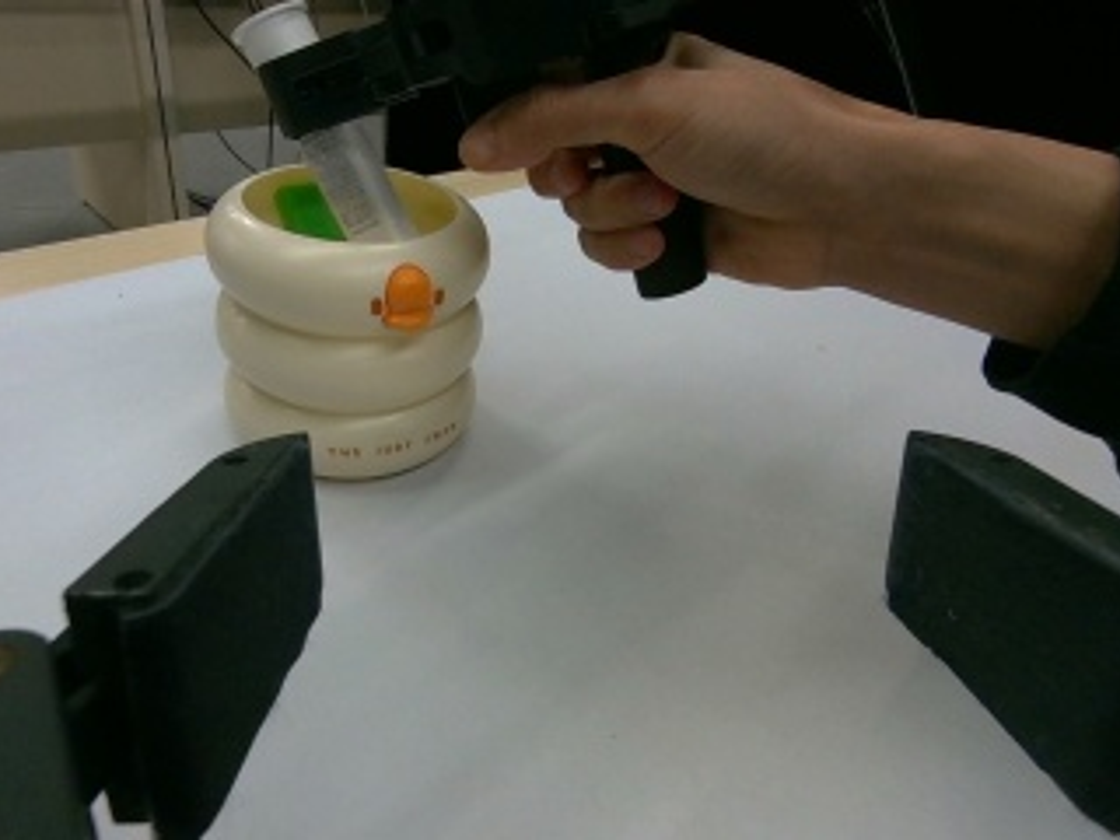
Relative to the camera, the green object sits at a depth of 30.1 cm.
